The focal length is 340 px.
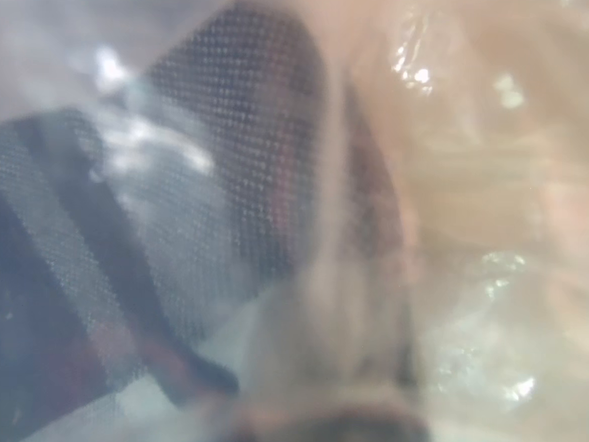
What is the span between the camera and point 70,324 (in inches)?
3.44

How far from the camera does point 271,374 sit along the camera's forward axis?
3.21 inches

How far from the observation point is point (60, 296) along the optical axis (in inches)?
3.46

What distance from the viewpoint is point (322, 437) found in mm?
101

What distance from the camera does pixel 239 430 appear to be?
0.309 feet
